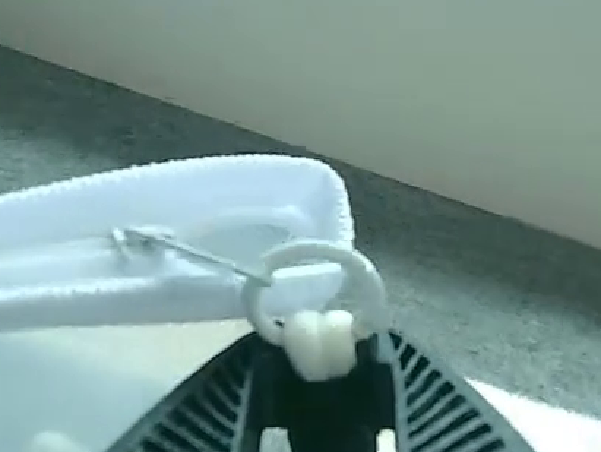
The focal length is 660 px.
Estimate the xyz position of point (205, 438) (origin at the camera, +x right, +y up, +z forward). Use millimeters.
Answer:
(-13, -29, 94)

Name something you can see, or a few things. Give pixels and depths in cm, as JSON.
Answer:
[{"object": "pouch", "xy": [106, 262], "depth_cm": 11.0}]

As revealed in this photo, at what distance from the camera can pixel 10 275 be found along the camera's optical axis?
110 millimetres

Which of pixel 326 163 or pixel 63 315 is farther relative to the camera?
pixel 326 163

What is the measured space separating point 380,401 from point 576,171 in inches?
16.28

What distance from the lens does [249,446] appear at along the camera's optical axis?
0.097 m

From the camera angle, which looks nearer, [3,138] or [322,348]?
[322,348]

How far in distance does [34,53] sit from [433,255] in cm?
35.9

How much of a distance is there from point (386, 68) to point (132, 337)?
0.850ft

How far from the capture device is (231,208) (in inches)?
4.52

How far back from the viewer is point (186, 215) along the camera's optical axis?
0.371 feet

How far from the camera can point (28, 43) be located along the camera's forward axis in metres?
0.551

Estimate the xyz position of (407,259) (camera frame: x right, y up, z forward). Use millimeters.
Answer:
(73, -23, 445)

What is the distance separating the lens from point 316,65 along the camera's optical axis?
1.595 feet

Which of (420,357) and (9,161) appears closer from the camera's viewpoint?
(420,357)

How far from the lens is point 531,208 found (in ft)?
1.641

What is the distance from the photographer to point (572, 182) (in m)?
0.477

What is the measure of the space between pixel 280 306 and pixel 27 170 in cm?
37.4
